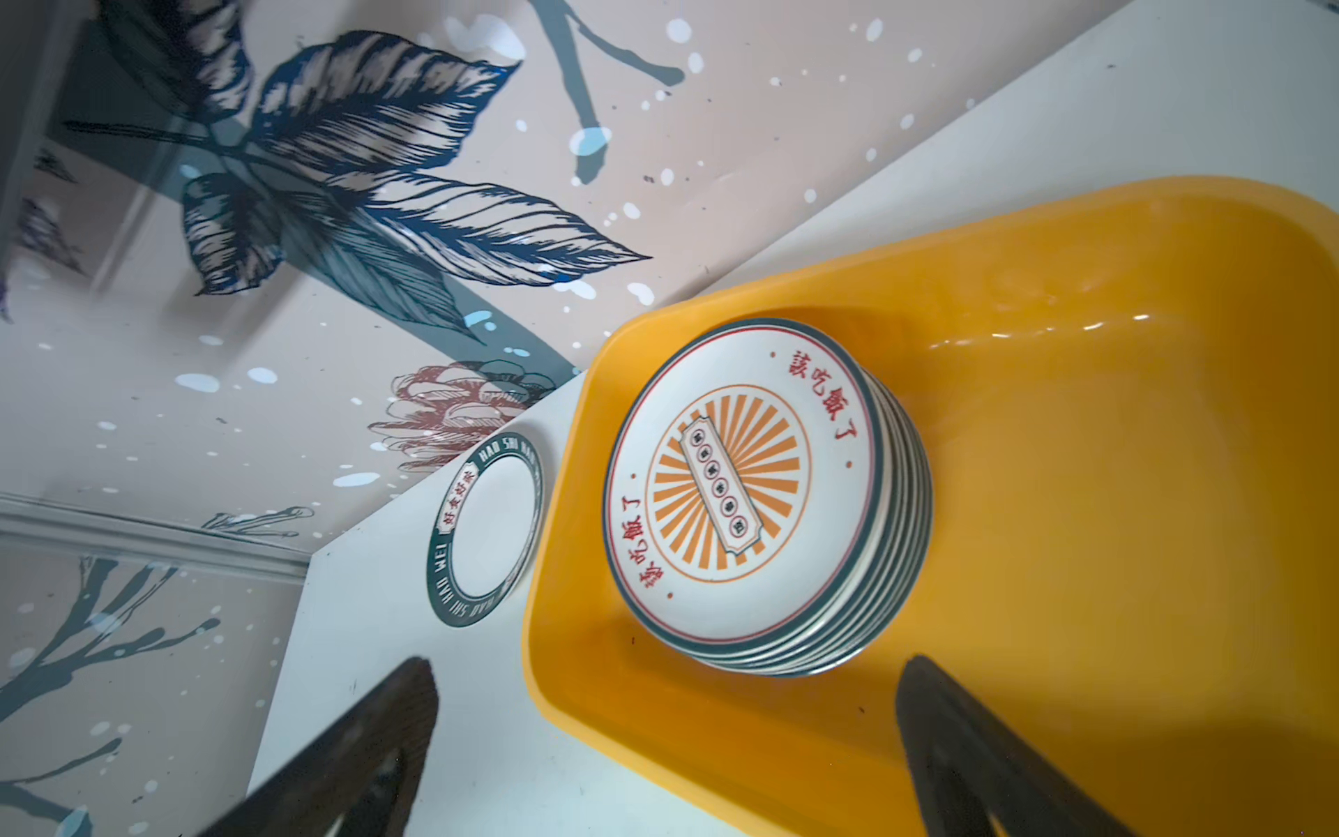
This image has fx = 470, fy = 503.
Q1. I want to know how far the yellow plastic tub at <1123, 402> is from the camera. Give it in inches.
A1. Roughly 8.5 inches

